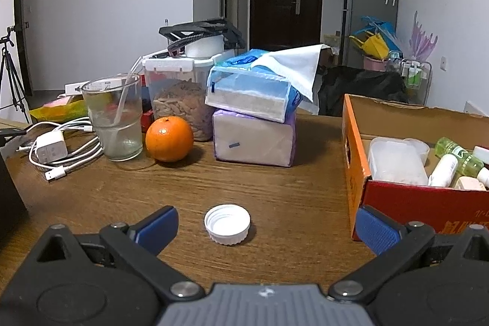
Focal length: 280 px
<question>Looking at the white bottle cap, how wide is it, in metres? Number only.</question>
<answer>0.041</answer>
